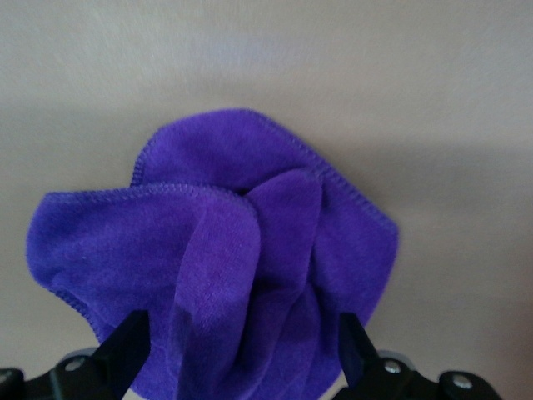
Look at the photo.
<question>How far do the arm's fingertips sit from the purple cloth located at [237, 237] (centimeters)?</question>
<answer>4.5 centimetres.</answer>
